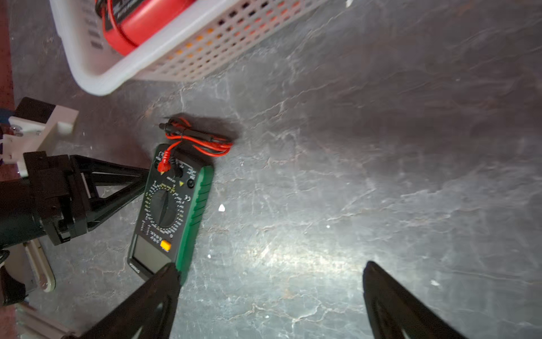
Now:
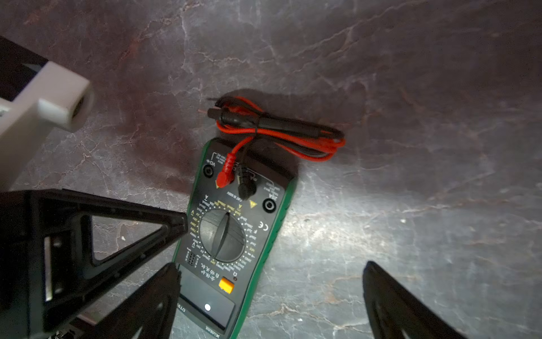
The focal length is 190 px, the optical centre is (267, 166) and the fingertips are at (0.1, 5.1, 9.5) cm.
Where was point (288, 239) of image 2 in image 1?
[254, 247]
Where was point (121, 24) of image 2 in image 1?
[141, 98]
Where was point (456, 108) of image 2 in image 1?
[347, 149]
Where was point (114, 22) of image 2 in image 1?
[136, 97]
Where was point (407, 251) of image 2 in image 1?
[333, 249]
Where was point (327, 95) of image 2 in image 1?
[272, 142]
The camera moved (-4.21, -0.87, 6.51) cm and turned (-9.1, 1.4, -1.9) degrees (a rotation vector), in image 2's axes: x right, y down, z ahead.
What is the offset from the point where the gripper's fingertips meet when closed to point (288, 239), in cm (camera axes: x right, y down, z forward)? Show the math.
In image 1: (254, 247)
Lens distortion: small
Without the rotation = (254, 247) rotated by (9.1, -1.4, 1.9) degrees = (248, 213)
Shift in x = 248 - 288 = -40 px
Pixels from centre = 248 - 267 = -19 px
Depth = (focal length × move right - pixels from centre × move ahead) / shift = (190 × (-4.21) - (-19) × 6.51) / (-40) = (-799.9 - (-123.69)) / (-40) = -676.21 / (-40) = 16.9 cm
Right of the camera ≈ 1.9 cm
Down from the camera ≈ 6.1 cm
From the fingertips = (right, down, depth) - fingertips = (1.9, 6.1, 16.9) - (0.1, 5.1, 9.5) = (1.8, 1.0, 7.4) cm
Between the fingers? no
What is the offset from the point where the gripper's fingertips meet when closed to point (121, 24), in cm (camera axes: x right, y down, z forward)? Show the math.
In image 1: (141, 98)
Lens distortion: small
Without the rotation = (141, 98) rotated by (9.1, -1.4, 1.9) degrees = (127, 55)
Shift in y = 55 - 24 = 31 px
Pixels from centre = 55 - 166 = -111 px
Depth = (focal length × move down - pixels from centre × move ahead) / shift = (190 × (-0.87) - (-111) × 6.51) / 31 = (-165.3 - (-722.61)) / 31 = 557.31 / 31 = 18.0 cm
Right of the camera ≈ -13.8 cm
Down from the camera ≈ -12.5 cm
From the fingertips = (right, down, depth) - fingertips = (-13.8, -12.5, 18.0) - (0.1, 5.1, 9.5) = (-13.9, -17.6, 8.5) cm
Between the fingers? no
